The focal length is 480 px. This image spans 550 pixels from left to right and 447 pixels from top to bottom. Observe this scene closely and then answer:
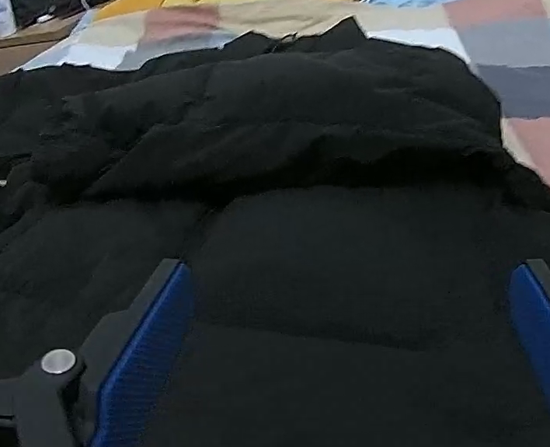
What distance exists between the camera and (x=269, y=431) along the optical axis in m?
0.205

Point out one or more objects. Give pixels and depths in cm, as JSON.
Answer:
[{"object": "large black padded jacket", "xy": [280, 216], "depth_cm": 34.4}, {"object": "wooden nightstand", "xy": [23, 49], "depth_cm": 119.4}]

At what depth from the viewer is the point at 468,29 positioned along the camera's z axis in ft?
2.352

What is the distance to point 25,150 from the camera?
1.739 ft

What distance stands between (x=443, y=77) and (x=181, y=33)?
635 mm

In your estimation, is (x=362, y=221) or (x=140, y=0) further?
(x=140, y=0)

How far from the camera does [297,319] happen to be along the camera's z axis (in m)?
0.260

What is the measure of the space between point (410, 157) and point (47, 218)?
0.313m

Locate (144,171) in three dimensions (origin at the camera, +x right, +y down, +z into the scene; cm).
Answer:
(-10.9, -4.0, 38.9)

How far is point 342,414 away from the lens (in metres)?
0.209

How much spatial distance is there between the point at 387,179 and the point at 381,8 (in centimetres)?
60.5

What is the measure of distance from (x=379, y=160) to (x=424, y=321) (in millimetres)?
148

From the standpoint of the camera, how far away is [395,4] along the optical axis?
2.964 ft

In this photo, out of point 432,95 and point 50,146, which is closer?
point 432,95

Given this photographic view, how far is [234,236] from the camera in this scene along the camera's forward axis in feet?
1.082

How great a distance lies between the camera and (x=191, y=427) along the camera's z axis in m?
0.211

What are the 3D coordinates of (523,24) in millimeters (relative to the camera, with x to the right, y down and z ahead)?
(416, -328, 678)

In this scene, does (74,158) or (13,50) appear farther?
(13,50)
